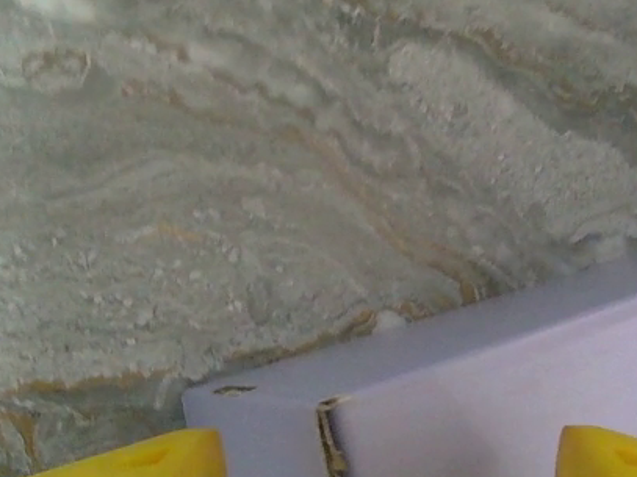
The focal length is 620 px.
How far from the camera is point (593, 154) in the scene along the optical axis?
309mm

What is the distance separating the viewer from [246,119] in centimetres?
24.6

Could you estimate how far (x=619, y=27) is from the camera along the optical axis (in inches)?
13.07

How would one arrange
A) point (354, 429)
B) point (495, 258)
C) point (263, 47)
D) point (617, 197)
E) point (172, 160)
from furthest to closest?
point (617, 197)
point (495, 258)
point (263, 47)
point (172, 160)
point (354, 429)

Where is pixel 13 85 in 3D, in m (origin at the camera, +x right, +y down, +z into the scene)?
(-0.104, -0.052, 0.219)

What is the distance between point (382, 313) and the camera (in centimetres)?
25.2

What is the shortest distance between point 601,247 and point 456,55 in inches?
4.80

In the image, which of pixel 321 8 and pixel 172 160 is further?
pixel 321 8

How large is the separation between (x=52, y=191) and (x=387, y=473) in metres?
0.170

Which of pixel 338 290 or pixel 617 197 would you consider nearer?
pixel 338 290

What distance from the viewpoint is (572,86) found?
0.311m

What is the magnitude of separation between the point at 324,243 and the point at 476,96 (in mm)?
109

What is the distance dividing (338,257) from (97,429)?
10.6cm

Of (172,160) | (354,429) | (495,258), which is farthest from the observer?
(495,258)

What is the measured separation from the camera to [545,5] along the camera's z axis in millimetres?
314

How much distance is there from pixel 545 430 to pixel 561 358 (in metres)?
0.013

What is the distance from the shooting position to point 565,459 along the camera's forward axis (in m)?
0.086

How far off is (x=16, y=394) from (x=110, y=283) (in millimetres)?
44

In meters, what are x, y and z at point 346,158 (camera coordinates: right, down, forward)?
(0.012, -0.034, 0.258)

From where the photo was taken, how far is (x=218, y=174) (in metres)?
0.238

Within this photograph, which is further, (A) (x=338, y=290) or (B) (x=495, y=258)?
(B) (x=495, y=258)

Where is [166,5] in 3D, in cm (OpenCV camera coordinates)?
(-5.8, -9.0, 24.2)

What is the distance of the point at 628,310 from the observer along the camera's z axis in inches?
4.55
